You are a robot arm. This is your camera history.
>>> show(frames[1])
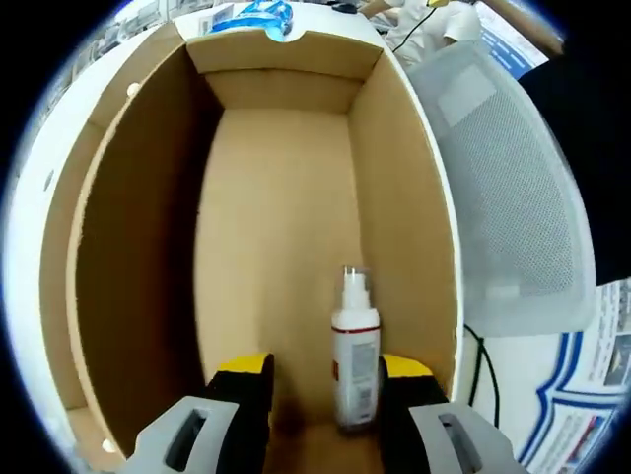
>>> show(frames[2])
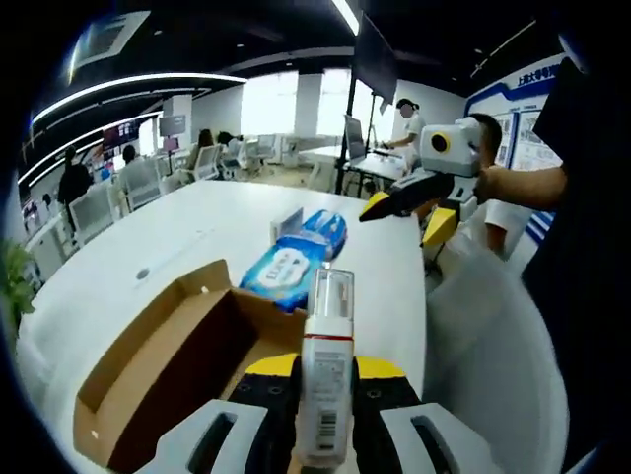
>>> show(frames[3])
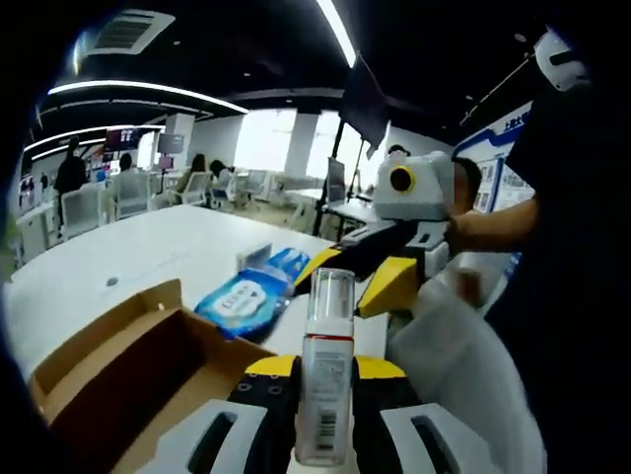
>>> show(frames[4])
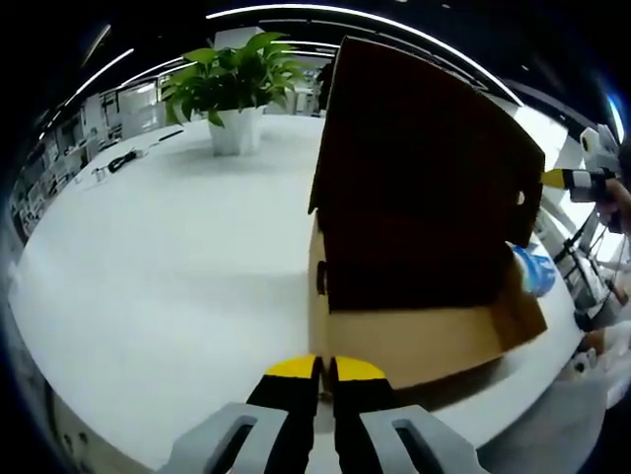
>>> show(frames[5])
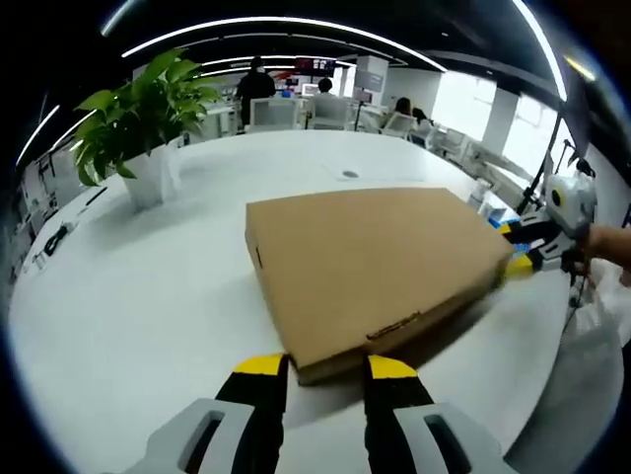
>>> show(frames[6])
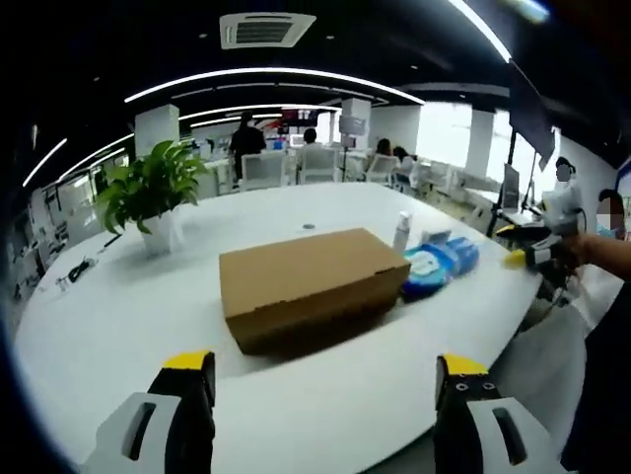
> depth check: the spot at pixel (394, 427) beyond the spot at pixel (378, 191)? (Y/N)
N
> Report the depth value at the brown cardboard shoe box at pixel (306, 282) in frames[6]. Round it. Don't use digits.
eleven inches
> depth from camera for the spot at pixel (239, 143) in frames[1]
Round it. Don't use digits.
six inches
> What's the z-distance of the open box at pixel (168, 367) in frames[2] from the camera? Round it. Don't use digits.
six inches
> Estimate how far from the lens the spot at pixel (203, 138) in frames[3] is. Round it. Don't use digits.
one hundred seventy-three inches
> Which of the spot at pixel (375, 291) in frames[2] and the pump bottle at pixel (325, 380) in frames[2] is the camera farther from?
the spot at pixel (375, 291) in frames[2]
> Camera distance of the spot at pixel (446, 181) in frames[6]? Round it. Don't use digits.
one hundred forty-eight inches
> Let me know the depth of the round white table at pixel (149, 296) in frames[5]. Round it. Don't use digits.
eight inches
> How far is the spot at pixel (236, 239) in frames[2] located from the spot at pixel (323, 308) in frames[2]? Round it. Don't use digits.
eighteen inches
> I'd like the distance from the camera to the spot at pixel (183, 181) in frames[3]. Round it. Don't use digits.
eighty-eight inches
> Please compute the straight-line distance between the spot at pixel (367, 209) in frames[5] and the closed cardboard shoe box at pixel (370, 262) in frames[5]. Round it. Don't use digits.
three inches
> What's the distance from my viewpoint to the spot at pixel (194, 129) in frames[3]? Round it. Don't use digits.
one hundred seventy inches
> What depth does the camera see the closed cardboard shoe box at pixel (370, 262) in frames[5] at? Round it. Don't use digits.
five inches
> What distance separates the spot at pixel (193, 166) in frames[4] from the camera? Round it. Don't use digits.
fifteen inches
